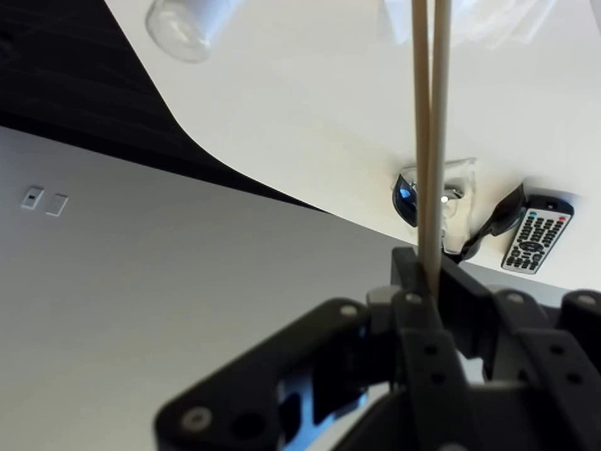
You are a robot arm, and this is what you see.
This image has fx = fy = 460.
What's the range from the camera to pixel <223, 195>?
2.89 metres
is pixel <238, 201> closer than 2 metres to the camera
no
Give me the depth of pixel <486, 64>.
0.37 metres
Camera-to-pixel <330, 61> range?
0.43 metres
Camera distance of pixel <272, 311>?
2.64 metres
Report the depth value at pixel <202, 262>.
2.75 metres
